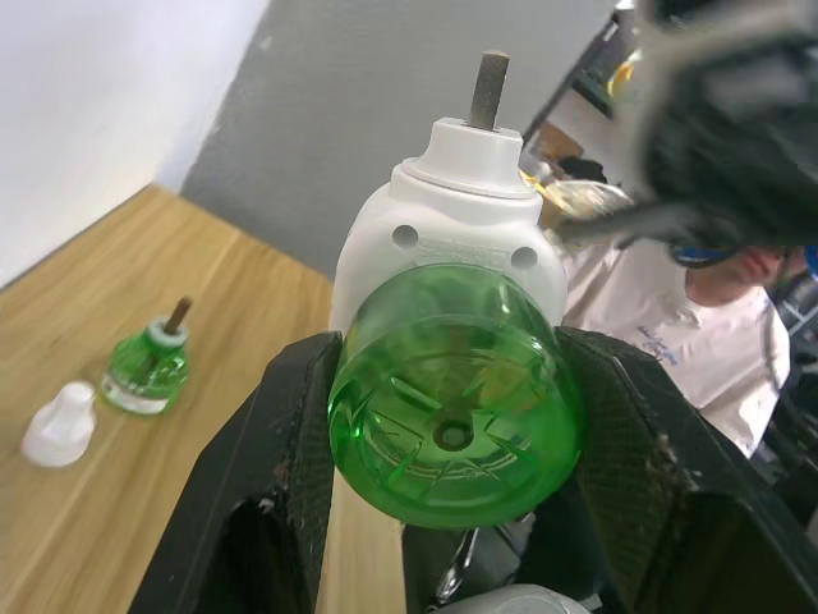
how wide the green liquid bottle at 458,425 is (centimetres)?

3.9 centimetres

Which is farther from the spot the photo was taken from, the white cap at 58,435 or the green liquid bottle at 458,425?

the white cap

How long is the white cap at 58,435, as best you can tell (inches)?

1.7 inches

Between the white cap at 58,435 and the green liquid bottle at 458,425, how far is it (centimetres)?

23.4 centimetres

